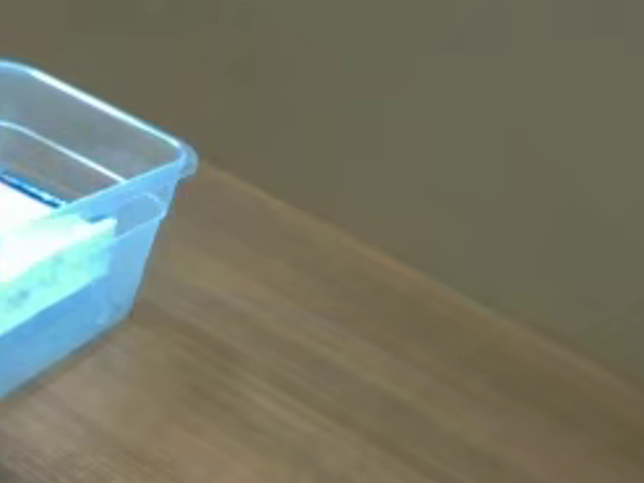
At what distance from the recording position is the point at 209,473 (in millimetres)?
380

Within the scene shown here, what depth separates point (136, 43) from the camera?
0.69 m

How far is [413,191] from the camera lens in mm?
633

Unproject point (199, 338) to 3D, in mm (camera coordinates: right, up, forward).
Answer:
(-68, -54, 472)

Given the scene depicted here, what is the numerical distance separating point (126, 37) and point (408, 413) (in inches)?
15.85

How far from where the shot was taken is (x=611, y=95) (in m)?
0.56

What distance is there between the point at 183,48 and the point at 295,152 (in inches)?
4.89

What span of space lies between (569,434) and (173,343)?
24.6 cm

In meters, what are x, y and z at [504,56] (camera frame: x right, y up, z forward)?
(0.125, 0.126, 0.576)

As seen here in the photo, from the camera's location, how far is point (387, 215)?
64.9 cm

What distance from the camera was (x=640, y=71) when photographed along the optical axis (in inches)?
21.39

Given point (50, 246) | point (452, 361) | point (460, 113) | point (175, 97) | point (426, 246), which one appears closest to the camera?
point (50, 246)

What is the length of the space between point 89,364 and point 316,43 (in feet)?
1.03

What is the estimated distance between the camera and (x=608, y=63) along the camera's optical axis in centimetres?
55.0

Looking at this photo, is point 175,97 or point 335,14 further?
point 175,97

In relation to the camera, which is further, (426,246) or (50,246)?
(426,246)

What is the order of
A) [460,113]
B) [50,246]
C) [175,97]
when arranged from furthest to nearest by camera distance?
[175,97] → [460,113] → [50,246]

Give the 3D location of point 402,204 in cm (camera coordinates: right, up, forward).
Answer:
(6.1, 2.8, 64.0)

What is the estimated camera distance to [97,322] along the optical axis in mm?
430

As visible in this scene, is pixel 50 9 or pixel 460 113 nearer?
pixel 460 113

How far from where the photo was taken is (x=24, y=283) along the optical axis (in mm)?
336

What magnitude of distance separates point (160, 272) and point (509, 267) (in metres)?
0.26

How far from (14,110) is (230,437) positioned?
210 millimetres
